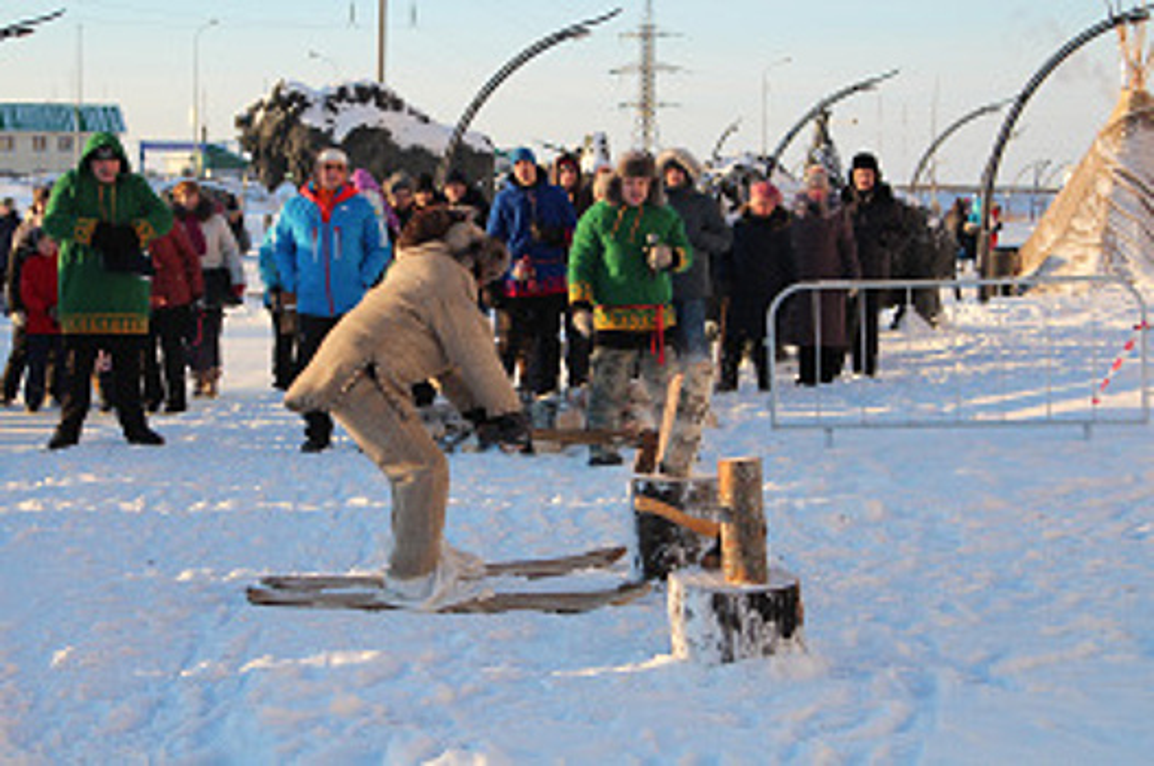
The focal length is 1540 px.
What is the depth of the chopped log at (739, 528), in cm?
482.8
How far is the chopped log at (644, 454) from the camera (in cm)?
624.2
